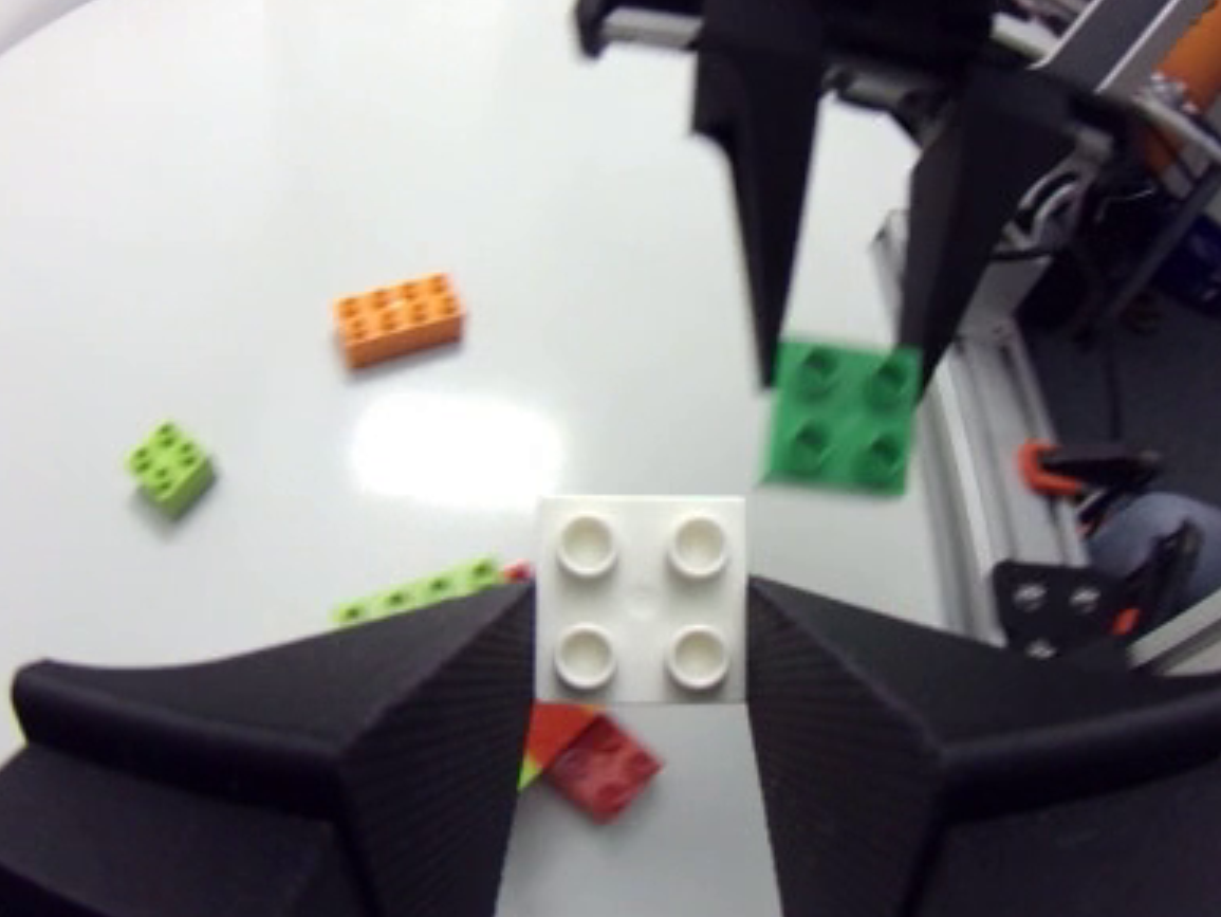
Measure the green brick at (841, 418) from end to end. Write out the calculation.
Actual span ≈ 3.0 cm
Edges: (833, 489), (851, 347)
Span in the image = sqrt((851 - 833)^2 + (489 - 347)^2) = 143 px
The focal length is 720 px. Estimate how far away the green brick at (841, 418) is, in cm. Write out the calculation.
Depth = focal length * actual span / span in the image = 720 * 3.0 / 143 = 15.1 cm
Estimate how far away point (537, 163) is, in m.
0.475
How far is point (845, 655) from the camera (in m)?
0.064
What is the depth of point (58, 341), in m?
0.303
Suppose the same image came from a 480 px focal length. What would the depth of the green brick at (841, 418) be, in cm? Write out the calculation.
Depth = focal length * actual span / span in the image = 480 * 3.0 / 143 = 10.1 cm
